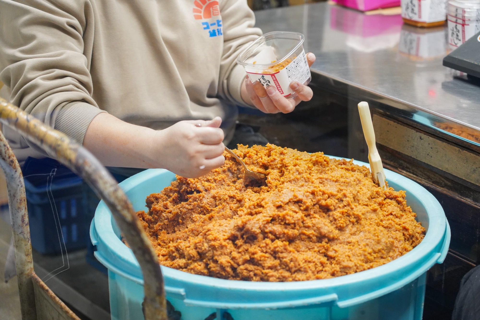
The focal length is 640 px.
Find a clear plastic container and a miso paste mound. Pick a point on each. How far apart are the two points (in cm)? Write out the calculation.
Clear plastic container: at (277, 61), depth ≈ 118.4 cm
Miso paste mound: at (279, 219), depth ≈ 95.8 cm
Difference in the image plane ≈ 27.4 cm
Depth difference = 118.4 - 95.8 = 22.6 cm
Distance = sqrt(difference in the image plane^2 + depth difference^2) = sqrt(27.4^2 + 22.6^2) = 35.5 cm
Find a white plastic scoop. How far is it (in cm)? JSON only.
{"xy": [371, 145], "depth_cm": 111.8}
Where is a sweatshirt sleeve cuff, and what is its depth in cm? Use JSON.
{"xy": [75, 119], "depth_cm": 106.8}
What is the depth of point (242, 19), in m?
1.46
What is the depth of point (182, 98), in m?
1.29
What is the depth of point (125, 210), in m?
0.76
